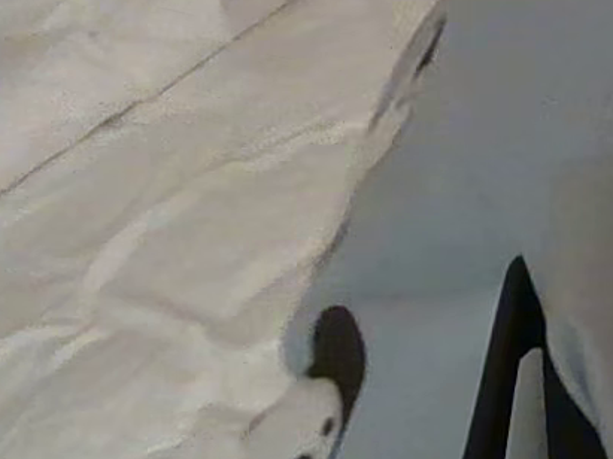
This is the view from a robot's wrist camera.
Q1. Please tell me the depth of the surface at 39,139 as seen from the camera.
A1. About 1.128 meters.

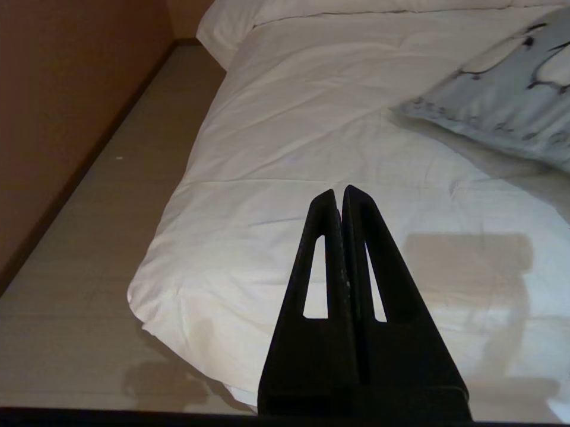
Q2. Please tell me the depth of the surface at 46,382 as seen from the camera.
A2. About 0.974 meters.

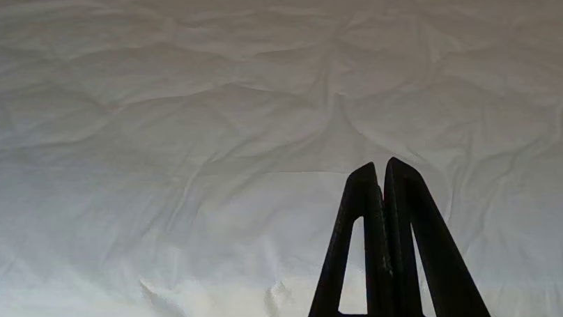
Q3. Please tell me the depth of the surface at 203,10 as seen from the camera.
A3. About 0.929 meters.

